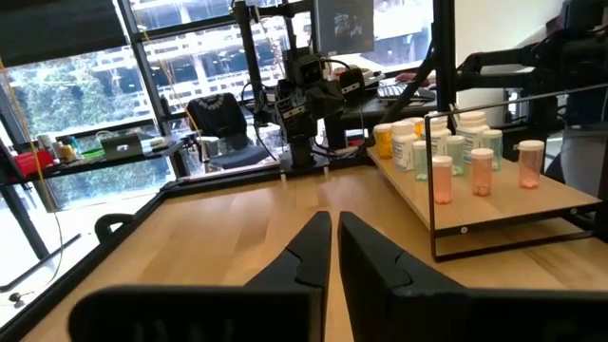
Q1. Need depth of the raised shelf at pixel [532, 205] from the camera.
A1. About 37.0 centimeters.

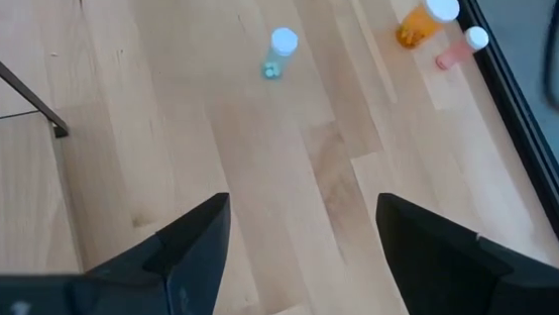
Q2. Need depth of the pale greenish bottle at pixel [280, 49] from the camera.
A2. About 31.5 centimeters.

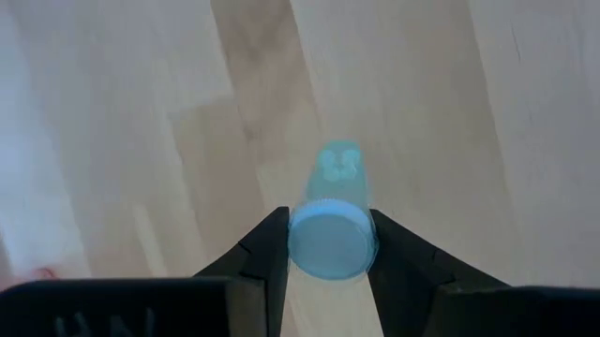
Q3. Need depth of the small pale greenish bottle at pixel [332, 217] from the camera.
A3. About 8.5 centimeters.

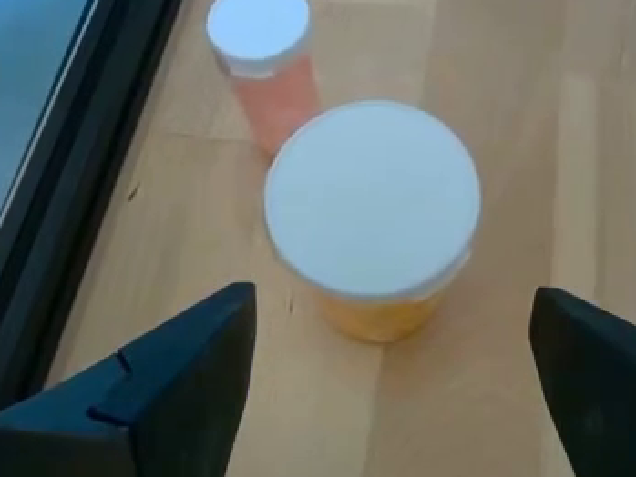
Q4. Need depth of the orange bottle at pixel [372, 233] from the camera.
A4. About 11.8 centimeters.

